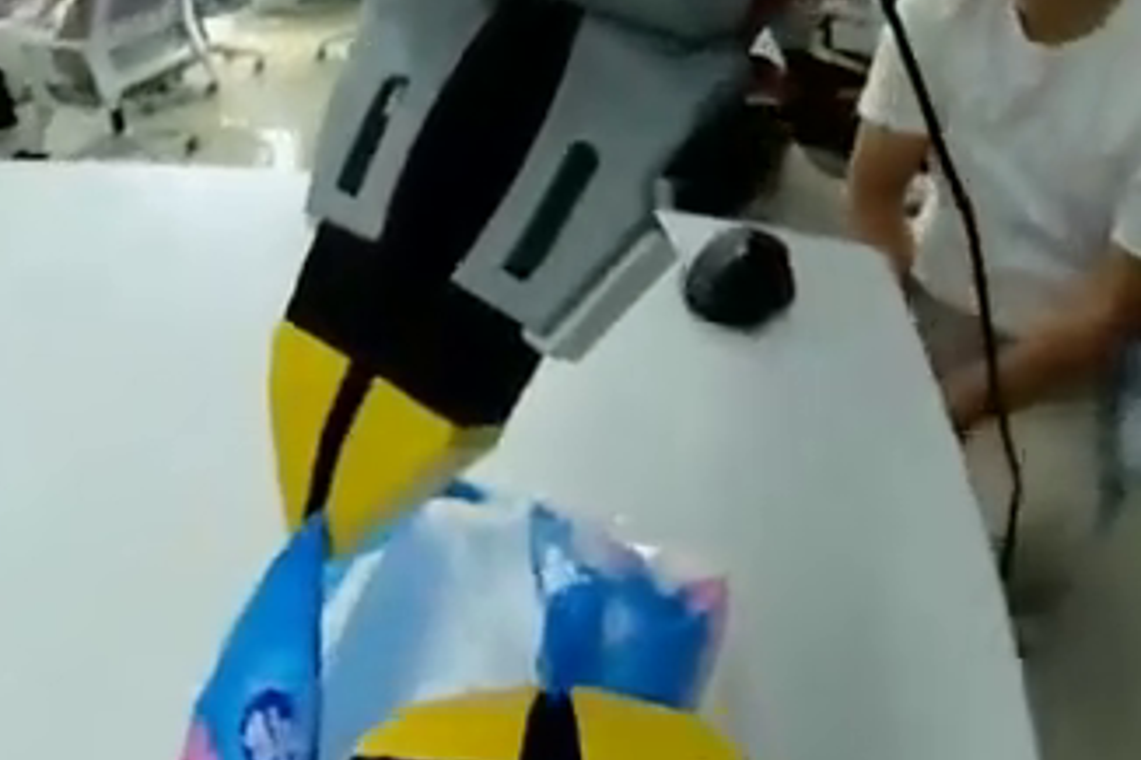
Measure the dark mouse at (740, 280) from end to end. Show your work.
Physical span ≈ 6.3 cm
Edges: (706, 246), (775, 315)
Span in pixels = √((775 - 706)² + (315 - 246)²) = 98 px
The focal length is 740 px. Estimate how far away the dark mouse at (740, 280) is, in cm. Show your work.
Distance = focal length · physical span / span in pixels = 740 · 6.3 / 98 = 47.6 cm
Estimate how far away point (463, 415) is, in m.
0.136
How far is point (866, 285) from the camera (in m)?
0.509
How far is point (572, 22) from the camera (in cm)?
13.7
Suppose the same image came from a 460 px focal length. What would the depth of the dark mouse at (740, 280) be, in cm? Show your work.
Distance = focal length · physical span / span in pixels = 460 · 6.3 / 98 = 29.6 cm
